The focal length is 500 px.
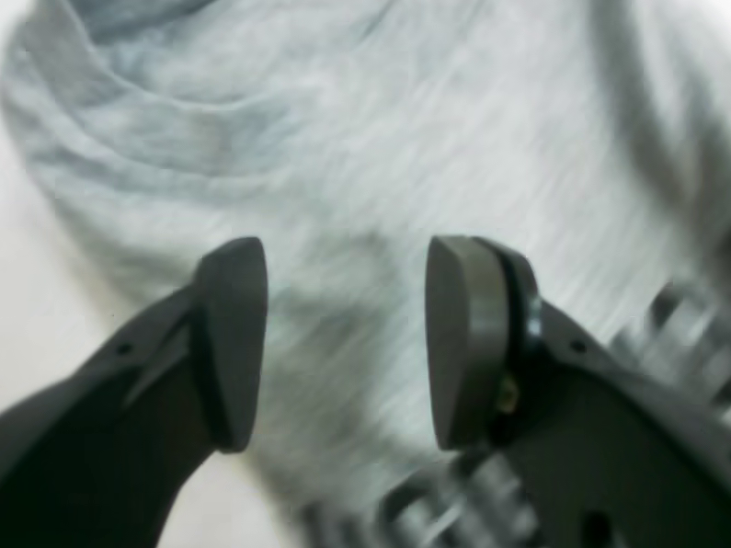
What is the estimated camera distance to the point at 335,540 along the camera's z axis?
18.0 cm

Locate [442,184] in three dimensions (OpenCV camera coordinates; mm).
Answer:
(27, -31, 179)

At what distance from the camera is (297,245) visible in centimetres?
18.5

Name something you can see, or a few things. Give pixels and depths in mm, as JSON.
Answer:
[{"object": "T-shirt", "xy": [330, 130], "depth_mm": 185}]

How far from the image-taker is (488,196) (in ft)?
0.581

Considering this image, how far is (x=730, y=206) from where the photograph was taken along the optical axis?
16.4 cm

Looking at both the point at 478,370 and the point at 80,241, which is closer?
the point at 478,370

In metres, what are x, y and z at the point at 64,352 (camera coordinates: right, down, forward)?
(-0.119, 0.031, 0.194)

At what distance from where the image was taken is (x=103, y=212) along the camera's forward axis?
19.2cm

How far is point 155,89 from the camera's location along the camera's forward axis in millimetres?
193

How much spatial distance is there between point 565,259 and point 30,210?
0.206 m

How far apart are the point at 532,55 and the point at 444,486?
0.501 ft

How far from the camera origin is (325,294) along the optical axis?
18.4cm

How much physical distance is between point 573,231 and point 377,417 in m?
0.095

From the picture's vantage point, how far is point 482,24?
17.6 cm

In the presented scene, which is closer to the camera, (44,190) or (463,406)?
(463,406)

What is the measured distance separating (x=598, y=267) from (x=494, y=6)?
0.313 ft
